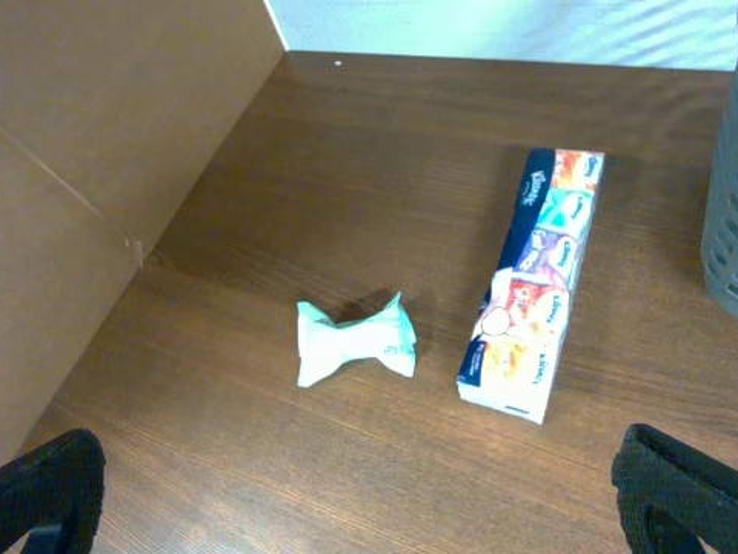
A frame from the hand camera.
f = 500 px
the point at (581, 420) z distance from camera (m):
0.423
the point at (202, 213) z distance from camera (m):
0.682
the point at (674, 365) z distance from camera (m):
0.425
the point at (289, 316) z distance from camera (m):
0.558
